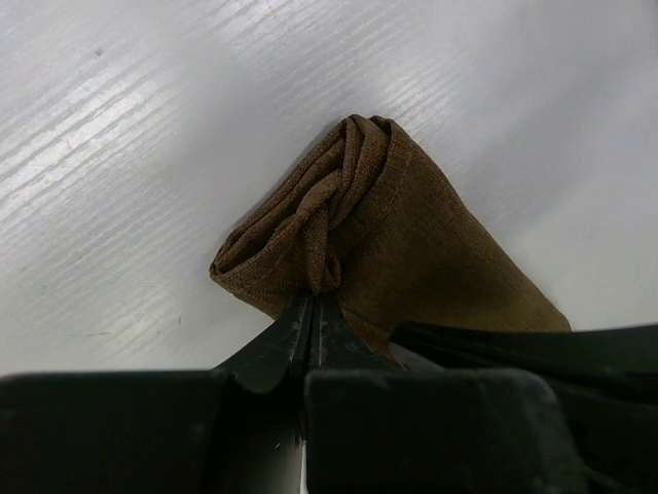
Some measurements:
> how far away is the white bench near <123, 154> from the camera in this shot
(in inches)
5.3 in or so.
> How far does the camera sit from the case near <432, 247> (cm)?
16.0 cm or so.
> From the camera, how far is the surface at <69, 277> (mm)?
Estimated at 145 mm.
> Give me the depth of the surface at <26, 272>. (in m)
Around 0.140 m.
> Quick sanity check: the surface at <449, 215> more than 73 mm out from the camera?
yep
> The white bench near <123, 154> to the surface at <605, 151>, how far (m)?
It comes to 0.212 m.
